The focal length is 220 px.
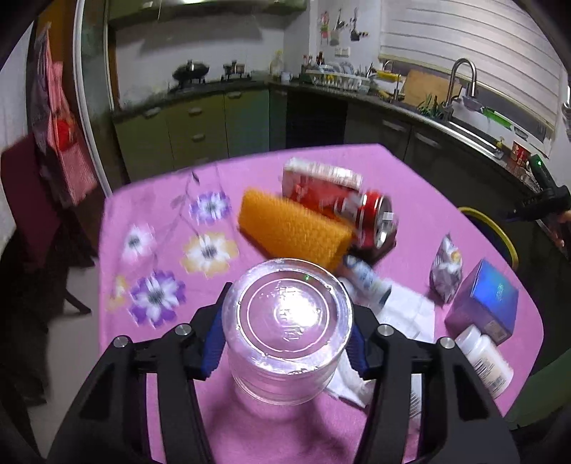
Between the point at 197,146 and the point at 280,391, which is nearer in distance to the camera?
the point at 280,391

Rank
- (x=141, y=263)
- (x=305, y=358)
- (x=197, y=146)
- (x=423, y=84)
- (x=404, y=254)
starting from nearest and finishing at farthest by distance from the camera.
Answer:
(x=305, y=358) < (x=141, y=263) < (x=404, y=254) < (x=423, y=84) < (x=197, y=146)

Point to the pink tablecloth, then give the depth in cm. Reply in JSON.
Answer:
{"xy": [161, 200], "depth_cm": 32.0}

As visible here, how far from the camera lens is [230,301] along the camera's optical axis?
0.287ft

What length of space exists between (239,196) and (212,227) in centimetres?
7.3

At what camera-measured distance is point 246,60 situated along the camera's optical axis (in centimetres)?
169.9

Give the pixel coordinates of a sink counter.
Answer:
(464, 125)

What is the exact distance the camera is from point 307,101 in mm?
1260

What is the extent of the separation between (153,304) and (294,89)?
62.10 inches

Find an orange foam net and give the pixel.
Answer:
[293, 228]

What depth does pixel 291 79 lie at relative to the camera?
1.688 metres

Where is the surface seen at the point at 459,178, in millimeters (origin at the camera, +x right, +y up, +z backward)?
(702, 222, -644)

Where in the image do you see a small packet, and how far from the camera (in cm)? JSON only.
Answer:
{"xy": [446, 264], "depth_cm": 19.9}

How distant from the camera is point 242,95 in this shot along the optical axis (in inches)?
58.12

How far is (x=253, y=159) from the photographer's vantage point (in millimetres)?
401

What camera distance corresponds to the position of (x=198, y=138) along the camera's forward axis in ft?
5.016

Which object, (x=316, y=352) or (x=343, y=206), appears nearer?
(x=316, y=352)

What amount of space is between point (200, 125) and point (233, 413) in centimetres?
177.0

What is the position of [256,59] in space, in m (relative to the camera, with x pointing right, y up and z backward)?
(-0.279, 1.819, -1.737)

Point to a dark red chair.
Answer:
(25,200)

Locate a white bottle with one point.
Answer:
(485, 361)

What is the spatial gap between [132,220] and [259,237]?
21.6 cm

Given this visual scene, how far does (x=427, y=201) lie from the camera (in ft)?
1.174
